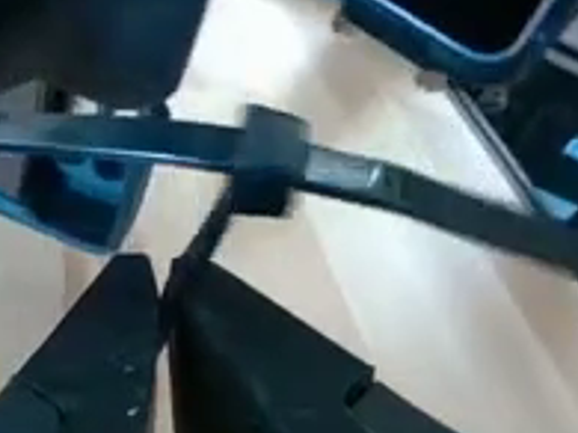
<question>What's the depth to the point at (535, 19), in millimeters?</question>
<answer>153 millimeters</answer>
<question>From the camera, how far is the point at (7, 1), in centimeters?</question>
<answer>10.3 centimeters</answer>
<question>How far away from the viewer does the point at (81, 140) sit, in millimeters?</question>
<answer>99 millimeters</answer>
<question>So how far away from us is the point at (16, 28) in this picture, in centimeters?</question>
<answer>10.9 centimeters</answer>
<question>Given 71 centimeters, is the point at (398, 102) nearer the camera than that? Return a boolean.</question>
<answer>True</answer>
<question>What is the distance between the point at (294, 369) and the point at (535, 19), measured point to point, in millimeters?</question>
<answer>92 millimeters</answer>
